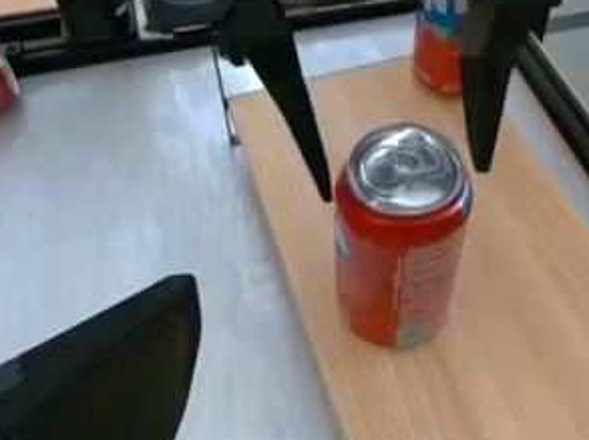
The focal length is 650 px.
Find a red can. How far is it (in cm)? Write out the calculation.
Location: (403, 236)
Edges: (336, 235), (463, 235)
Size in the image = 463 − 336 = 127 px
True size ≈ 5.8 cm
Depth = focal length × true size ÷ size in the image = 650 × 5.8 ÷ 127 = 29.7 cm
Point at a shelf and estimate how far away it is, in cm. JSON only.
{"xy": [529, 368], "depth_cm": 36.6}
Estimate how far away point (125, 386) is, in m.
0.077
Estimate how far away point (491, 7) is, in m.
0.261
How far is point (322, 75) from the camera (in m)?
0.521
